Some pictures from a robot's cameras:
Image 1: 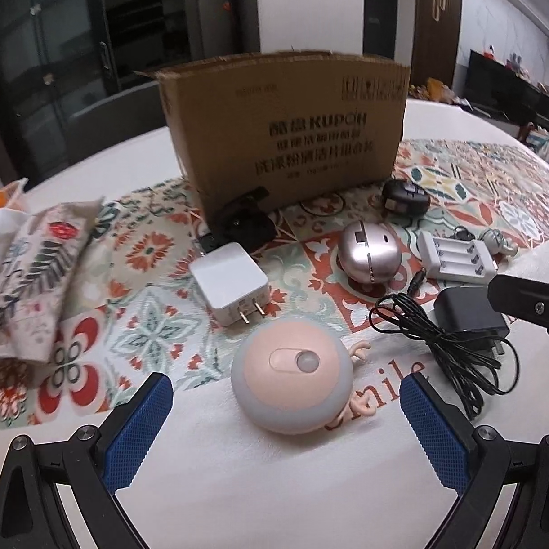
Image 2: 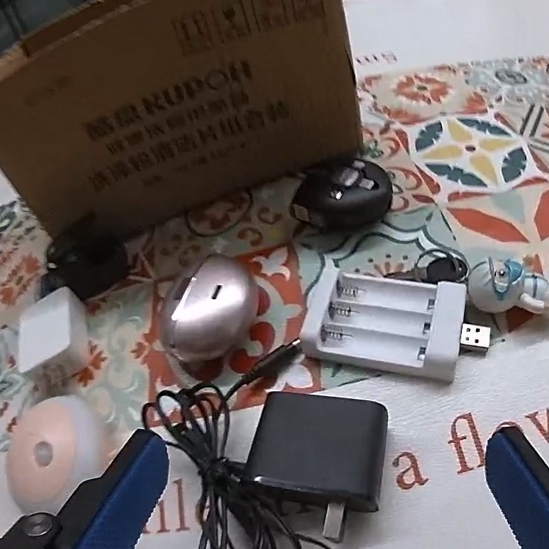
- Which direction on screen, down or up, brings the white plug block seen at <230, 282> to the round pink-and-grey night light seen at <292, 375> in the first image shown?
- down
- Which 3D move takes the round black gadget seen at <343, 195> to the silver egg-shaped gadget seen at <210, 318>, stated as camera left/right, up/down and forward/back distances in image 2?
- 6.5 centimetres to the left, 6.8 centimetres down and 3.4 centimetres back
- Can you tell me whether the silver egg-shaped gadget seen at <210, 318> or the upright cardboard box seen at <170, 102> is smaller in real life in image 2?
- the silver egg-shaped gadget
